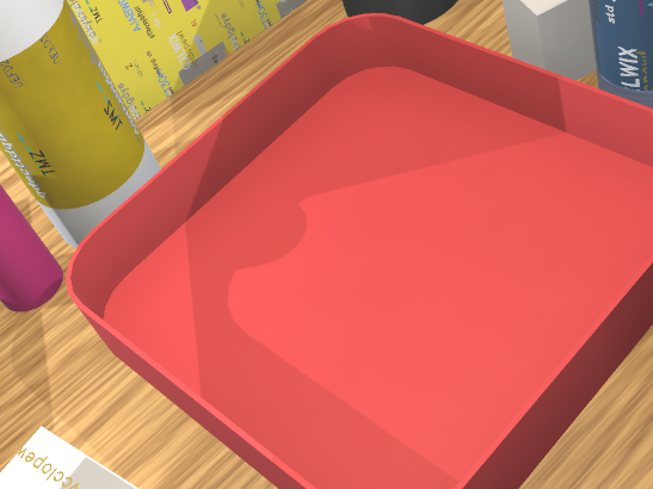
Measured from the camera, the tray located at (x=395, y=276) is 56.7 centimeters away.
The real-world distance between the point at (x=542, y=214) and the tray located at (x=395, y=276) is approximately 8.7 centimeters.
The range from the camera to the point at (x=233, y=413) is 53.8 centimeters.
